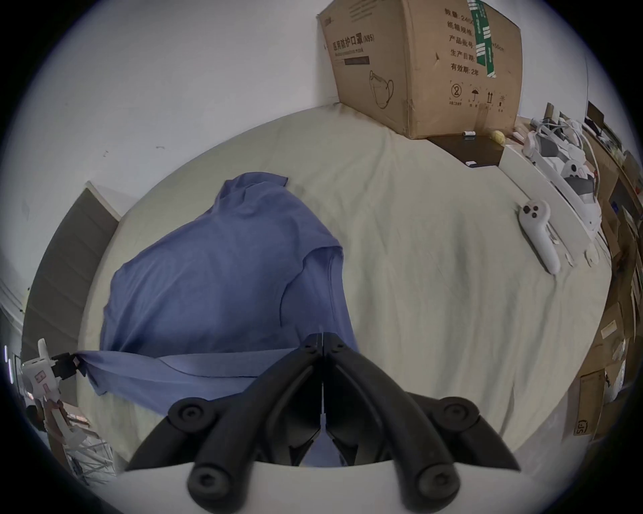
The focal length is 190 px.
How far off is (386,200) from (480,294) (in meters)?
0.189

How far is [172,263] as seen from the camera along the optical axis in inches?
11.48

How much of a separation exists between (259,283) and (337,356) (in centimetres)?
18.0

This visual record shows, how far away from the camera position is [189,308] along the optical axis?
0.765 ft

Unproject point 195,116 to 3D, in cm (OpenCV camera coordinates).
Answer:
(-59.0, -65.7, 59.7)

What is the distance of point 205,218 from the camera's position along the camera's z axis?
341mm

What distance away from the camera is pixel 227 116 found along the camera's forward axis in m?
0.656

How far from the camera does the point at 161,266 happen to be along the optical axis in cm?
29.6

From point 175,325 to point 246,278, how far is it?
138 millimetres

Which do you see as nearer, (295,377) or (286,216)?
(295,377)

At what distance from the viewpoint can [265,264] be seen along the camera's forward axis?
9.86 inches

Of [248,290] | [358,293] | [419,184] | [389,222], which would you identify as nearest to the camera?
[358,293]

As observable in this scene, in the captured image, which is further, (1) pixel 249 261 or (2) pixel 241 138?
(2) pixel 241 138

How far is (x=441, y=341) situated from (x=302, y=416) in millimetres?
160

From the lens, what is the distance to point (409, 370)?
0.492 ft

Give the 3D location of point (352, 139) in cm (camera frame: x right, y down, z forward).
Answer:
(7.9, -30.4, 42.4)

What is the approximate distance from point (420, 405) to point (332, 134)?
58.0 cm

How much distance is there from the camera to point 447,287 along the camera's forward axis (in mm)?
185

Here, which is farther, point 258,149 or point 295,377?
point 258,149

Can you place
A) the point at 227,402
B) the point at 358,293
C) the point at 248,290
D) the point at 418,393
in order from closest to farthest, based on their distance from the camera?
the point at 227,402, the point at 418,393, the point at 358,293, the point at 248,290

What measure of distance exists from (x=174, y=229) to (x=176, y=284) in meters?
0.202

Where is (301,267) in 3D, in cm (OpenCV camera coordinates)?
(-2.5, 1.3, 23.1)

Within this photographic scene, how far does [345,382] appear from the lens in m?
0.067
